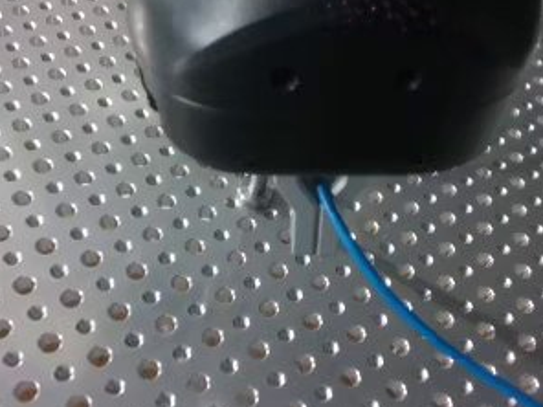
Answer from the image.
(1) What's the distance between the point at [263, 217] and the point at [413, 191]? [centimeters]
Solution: ~8.6 centimeters
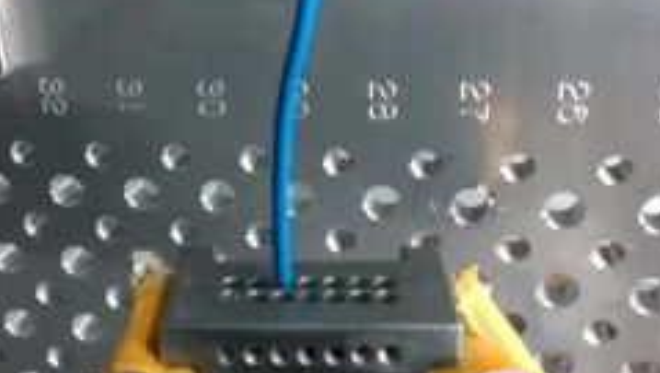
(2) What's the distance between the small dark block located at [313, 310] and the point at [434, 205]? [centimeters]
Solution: ~8.8 centimeters
